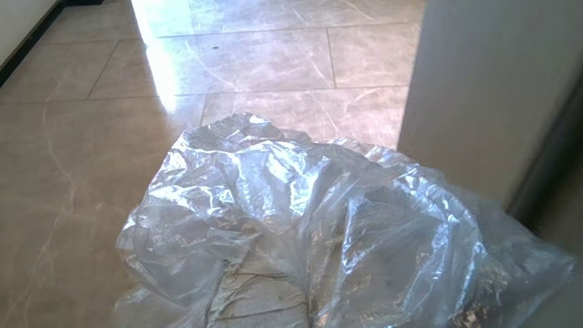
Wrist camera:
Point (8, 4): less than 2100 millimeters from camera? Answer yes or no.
yes

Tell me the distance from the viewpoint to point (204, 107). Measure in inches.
Around 51.2 inches.

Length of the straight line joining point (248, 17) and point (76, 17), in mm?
Roughly 777 millimeters in a straight line.

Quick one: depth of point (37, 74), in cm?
I'd estimate 148.1 centimeters.

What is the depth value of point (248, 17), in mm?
It's 1739 millimeters away.

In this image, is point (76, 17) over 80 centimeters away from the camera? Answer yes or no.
yes

